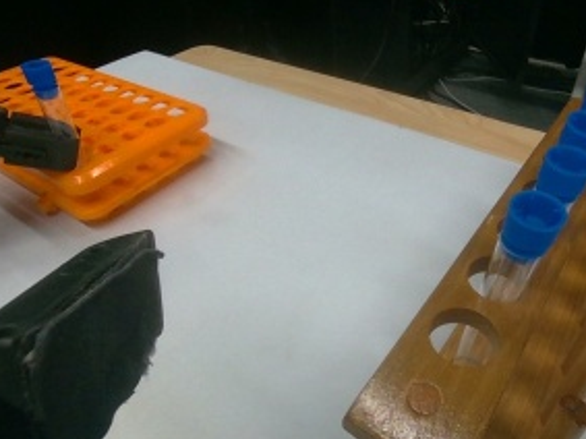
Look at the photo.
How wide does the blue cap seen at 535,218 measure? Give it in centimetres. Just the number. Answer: 1.4
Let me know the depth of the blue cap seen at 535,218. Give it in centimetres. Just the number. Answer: 13.4
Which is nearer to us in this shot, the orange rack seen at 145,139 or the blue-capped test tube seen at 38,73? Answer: blue-capped test tube
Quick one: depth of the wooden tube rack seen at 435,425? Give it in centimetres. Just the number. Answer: 12.4
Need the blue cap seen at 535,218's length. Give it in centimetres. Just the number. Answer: 2.0
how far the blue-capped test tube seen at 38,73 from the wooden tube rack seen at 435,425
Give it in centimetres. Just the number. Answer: 28.1
